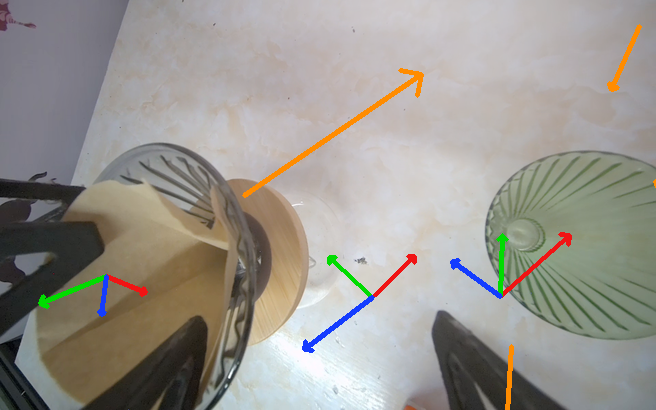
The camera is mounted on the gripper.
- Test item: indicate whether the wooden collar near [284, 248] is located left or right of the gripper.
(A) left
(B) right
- A
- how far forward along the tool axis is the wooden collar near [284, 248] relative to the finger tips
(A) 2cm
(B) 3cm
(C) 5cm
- C
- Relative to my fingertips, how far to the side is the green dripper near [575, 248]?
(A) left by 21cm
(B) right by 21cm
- B
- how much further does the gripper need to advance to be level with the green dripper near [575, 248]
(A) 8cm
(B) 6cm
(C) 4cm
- A
